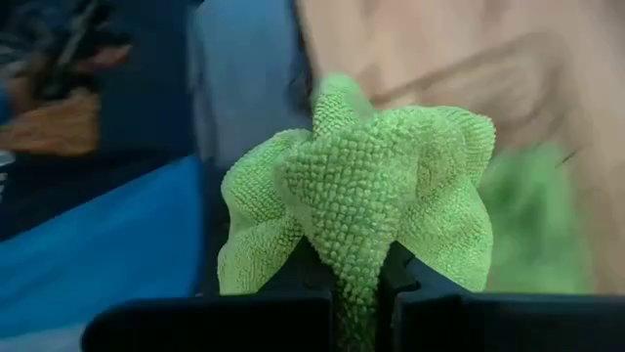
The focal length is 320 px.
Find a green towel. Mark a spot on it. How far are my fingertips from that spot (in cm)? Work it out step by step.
Where the fingertips would meet: at (349, 230), depth ≈ 10.9 cm
Green towel: at (363, 184), depth ≈ 8.1 cm
Ahead = object depth − fingertip depth = 8.1 − 10.9 = -2.8 cm
Right of the fingertips ≈ 0.1 cm
Down from the fingertips ≈ -1.6 cm
Straight-line distance = √(ahead² + right² + down²) = √((-2.8)² + 0.1² + (-1.6)²) = 3.2 cm
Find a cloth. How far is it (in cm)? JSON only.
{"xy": [541, 255], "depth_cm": 28.1}
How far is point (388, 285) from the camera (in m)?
0.063
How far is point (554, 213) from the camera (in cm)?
29.8
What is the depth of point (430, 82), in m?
0.391
